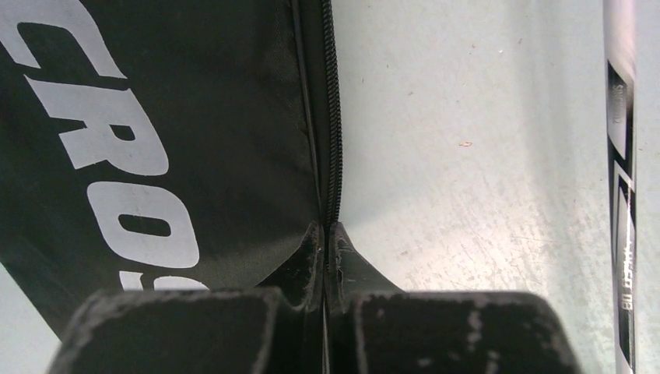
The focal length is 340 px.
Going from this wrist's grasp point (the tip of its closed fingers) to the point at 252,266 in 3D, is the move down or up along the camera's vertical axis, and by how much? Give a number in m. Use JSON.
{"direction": "down", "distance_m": 0.022}

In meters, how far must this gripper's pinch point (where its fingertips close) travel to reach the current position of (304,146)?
0.037

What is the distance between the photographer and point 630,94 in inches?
4.80

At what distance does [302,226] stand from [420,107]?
0.074 meters

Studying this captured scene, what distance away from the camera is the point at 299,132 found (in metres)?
0.143

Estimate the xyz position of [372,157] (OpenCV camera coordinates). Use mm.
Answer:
(17, -13, 142)

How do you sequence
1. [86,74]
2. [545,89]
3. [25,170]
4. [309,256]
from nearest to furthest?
[309,256], [545,89], [86,74], [25,170]

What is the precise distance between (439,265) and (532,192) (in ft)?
0.165

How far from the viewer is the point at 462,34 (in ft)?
0.403

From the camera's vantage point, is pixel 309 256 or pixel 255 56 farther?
pixel 255 56

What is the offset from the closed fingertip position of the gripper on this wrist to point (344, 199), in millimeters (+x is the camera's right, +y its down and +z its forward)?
(7, -13, 0)

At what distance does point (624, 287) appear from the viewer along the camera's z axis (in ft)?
0.479

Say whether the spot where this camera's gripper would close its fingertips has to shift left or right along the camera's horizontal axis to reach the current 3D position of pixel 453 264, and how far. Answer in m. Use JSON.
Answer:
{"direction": "right", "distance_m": 0.057}

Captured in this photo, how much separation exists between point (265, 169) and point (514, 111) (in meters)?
0.105

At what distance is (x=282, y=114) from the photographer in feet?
0.463

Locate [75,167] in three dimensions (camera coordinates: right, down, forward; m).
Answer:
(-0.125, -0.010, 0.162)

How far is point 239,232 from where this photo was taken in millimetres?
164

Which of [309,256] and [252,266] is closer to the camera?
[309,256]

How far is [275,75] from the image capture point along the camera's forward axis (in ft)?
0.446

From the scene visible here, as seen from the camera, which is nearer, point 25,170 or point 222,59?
point 222,59

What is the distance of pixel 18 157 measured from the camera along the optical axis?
16.4 centimetres

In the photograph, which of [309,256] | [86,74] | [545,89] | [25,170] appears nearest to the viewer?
[309,256]

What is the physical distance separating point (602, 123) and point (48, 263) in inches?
10.87

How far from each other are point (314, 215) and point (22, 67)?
14.5cm

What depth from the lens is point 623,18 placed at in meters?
0.115

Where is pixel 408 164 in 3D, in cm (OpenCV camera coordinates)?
(3.2, -1.0, 14.1)
